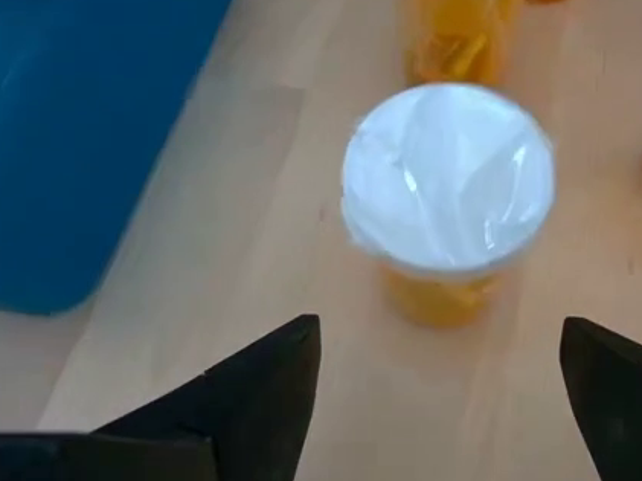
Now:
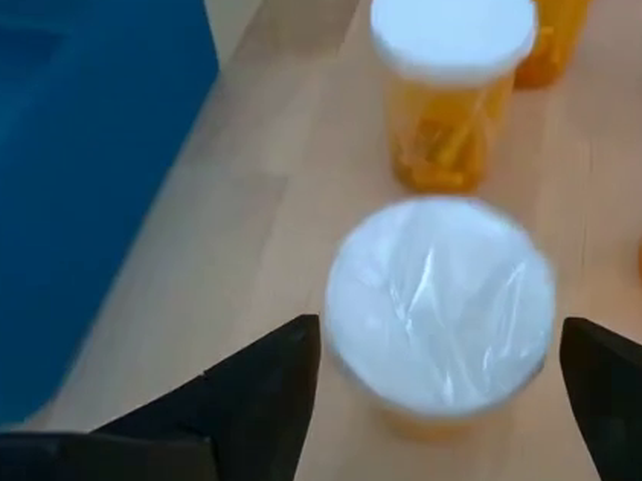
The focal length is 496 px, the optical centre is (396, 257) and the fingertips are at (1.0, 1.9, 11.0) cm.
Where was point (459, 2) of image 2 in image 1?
out of view
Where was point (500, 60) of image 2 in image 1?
out of view
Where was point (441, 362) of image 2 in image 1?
[445, 228]
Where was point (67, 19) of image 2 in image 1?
out of view
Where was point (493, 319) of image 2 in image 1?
[495, 192]
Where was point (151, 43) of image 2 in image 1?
out of view
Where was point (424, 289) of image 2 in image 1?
[432, 165]
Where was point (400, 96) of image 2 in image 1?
out of view
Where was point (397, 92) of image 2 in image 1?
out of view
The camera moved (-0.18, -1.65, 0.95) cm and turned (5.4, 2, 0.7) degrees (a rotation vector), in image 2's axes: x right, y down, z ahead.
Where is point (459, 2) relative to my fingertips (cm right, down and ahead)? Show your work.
Match in image 1: out of view, so can't triangulate
Estimated depth ≈ 14.0 cm
Right of the camera = (x − centre x) × depth / focal length = (459 − 396) × 14.0 / 496 = 1.8 cm
Down from the camera = (y − centre y) × depth / focal length = (2 − 257) × 14.0 / 496 = -7.2 cm
From the fingertips = (right, down, depth) − fingertips = (1.8, -7.2, 14.0) − (1.0, 1.9, 11.0) = (0.8, -9.1, 3.0) cm
Would closing now pinch that exact spot? no
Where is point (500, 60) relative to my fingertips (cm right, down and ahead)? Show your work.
Match in image 1: out of view, so can't triangulate
Estimated depth ≈ 13.1 cm
Right of the camera = (x − centre x) × depth / focal length = (500 − 396) × 13.1 / 496 = 2.7 cm
Down from the camera = (y − centre y) × depth / focal length = (60 − 257) × 13.1 / 496 = -5.2 cm
From the fingertips = (right, down, depth) − fingertips = (2.7, -5.2, 13.1) − (1.0, 1.9, 11.0) = (1.7, -7.1, 2.1) cm
Would closing now pinch that exact spot? no
